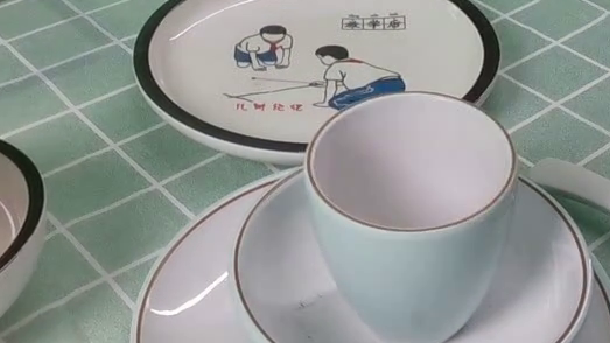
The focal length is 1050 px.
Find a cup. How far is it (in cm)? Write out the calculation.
Position in the image: (412, 160)
Edge pixels: (311, 206), (507, 231)
Size in pixels = √((507 − 311)² + (231 − 206)²) = 198 px
True size ≈ 6.6 cm
Depth = focal length × true size / size in pixels = 1050 × 6.6 / 198 = 35.0 cm
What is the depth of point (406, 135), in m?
0.387
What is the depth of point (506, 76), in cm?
57.5
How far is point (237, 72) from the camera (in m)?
0.559
